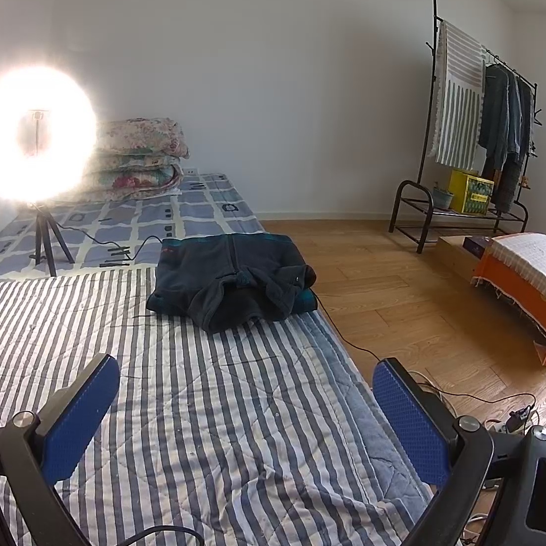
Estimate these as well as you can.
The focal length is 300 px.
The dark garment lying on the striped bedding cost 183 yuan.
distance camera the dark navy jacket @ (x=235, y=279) I'd say 53.0 cm.
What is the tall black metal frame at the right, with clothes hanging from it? A clothes rack
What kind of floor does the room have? The room has a light brown wood-look floor.
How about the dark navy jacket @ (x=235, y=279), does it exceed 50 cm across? no
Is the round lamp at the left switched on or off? Switched on
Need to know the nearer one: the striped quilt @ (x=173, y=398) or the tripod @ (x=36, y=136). The striped quilt is closest.
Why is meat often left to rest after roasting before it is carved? Resting helps the meat hold on to its juices when it is cut.
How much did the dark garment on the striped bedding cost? 183 yuan
